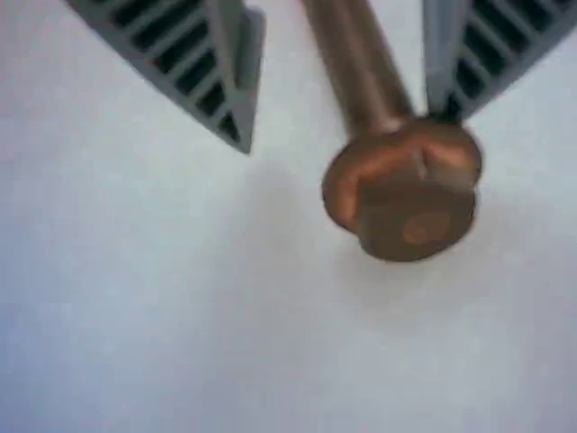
The spot at (174, 133) is at a depth of 121mm.
From the viewpoint of this photo, the spot at (531, 246) is 137mm away.
For the spot at (378, 284) versus the spot at (296, 179), closer to the camera is the spot at (296, 179).
The z-distance from the camera to the spot at (36, 156) is 129mm.
